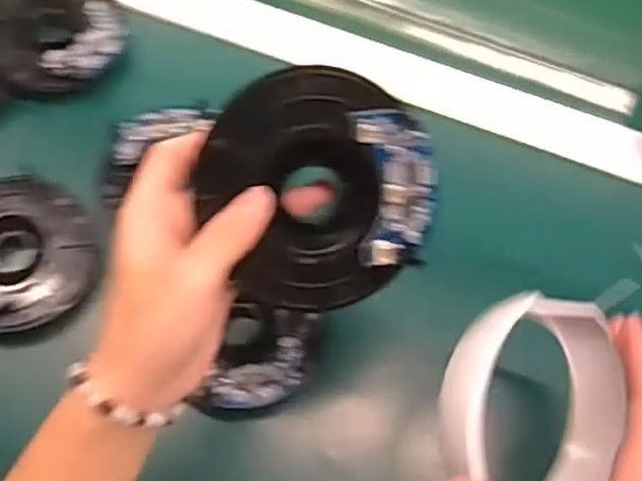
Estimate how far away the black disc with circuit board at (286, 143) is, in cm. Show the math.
Opposite edges: (314, 65), (314, 313)
Actual size ~ 10.6 cm
Size in pixels = 313 - 65 = 248 px
Focal length ~ 690 px
Depth = focal length * actual size / size in pixels = 690 * 10.6 / 248 = 29.5 cm
